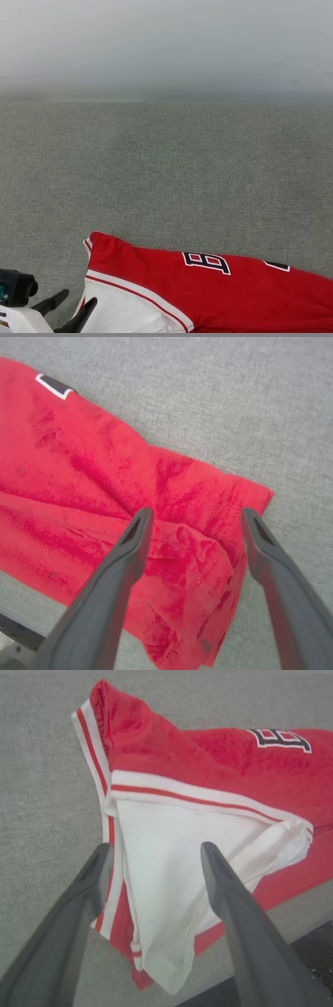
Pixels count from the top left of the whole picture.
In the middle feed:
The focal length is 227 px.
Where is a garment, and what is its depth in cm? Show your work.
Location: (37, 476)
Edges: (15, 578), (102, 409)
Size in the image = sqrt((102 - 15)**2 + (578 - 409)**2) = 190 px
Physical size ~ 12.9 cm
Depth = focal length * physical size / size in the image = 227 * 12.9 / 190 = 15.4 cm
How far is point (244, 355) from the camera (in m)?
0.168
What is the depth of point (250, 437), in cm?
15.3
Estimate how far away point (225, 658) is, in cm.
13.7
